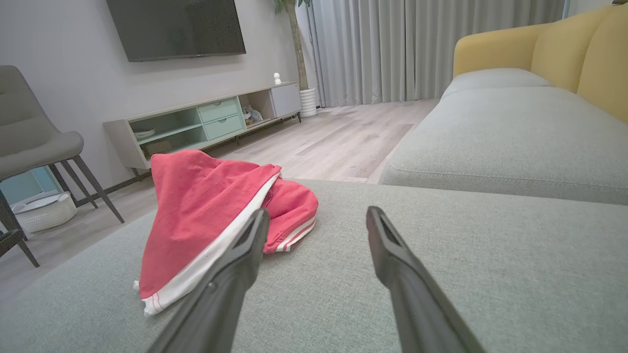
Could you tell me how far apart the garment at (205,215) and the TV console at (205,123) really are? Answer: 2.00m
how about the garment at (205,215), is it farther than 0.6m from the camera Answer: nope
depth from camera for point (368,266) Answer: 0.24m
From the camera, how far is point (371,38)? Answer: 3.13m
